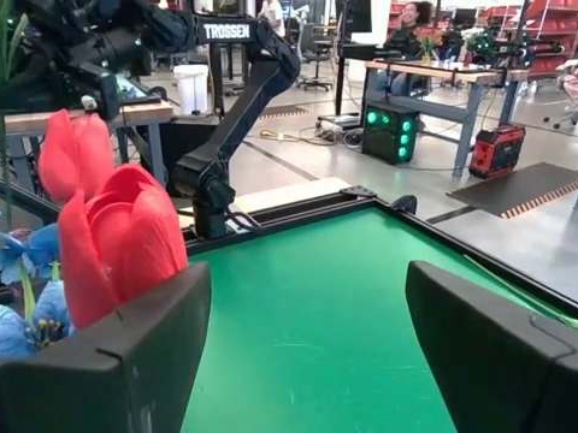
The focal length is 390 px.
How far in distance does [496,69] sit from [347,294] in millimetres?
3481

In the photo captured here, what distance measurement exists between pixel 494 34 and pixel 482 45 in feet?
0.734

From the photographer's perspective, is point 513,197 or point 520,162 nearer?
point 513,197

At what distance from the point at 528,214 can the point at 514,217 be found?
0.396 ft

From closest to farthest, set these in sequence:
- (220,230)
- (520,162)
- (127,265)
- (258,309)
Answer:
(127,265)
(258,309)
(220,230)
(520,162)

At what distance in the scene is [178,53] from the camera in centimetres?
53.6

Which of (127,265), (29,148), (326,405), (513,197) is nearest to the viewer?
(127,265)

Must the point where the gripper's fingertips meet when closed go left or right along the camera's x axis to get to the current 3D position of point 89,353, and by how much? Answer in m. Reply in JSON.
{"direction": "left", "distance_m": 0.036}

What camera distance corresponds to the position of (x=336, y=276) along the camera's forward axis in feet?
2.081

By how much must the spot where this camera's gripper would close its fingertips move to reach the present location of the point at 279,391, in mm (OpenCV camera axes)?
(-17, 178, 328)

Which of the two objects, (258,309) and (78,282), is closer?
(78,282)

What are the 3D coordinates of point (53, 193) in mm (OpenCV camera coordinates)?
(-115, -11, 186)

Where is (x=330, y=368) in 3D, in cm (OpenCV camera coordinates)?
(4.8, 18.0, 46.6)

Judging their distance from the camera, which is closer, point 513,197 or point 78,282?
point 78,282

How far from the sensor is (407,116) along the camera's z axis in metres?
3.551

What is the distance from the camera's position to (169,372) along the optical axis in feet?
0.240

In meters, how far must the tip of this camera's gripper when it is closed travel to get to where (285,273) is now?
0.536

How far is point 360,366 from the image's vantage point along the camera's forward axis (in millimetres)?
470

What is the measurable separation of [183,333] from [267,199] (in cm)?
80.9

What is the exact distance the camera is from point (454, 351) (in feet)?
0.287

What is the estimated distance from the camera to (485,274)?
64.1 centimetres

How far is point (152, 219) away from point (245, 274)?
55.8cm

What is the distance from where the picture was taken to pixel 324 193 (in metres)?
0.921

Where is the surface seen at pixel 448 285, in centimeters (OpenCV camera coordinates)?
(3.6, 1.6, 9.0)

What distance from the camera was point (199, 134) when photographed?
91.84 inches

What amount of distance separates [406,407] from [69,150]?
40.5cm

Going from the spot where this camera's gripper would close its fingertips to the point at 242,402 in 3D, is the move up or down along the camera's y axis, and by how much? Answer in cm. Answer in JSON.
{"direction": "down", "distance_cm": 18.5}
